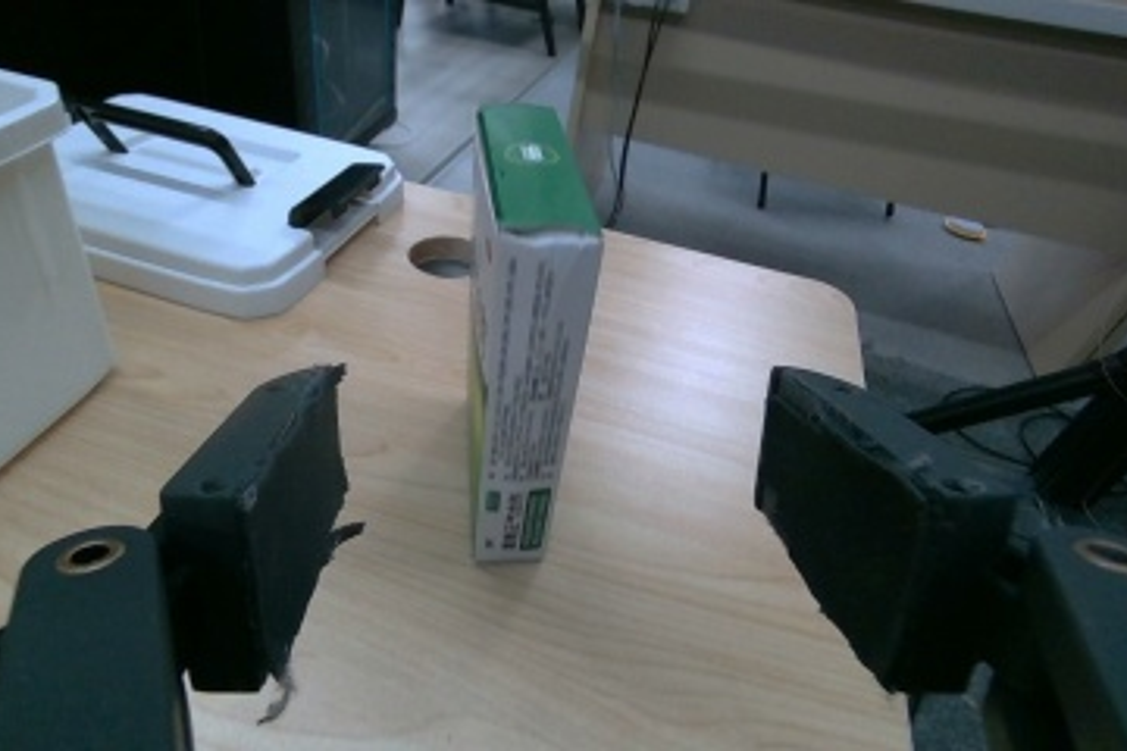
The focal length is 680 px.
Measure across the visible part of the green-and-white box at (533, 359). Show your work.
Actual size ~ 16.1 cm
Opposite edges: (528, 559), (540, 109)
Size in pixels = sqrt((540 - 528)**2 + (559 - 109)**2) = 450 px
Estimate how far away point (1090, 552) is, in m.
0.062
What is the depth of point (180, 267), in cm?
35.6
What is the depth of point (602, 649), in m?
0.238
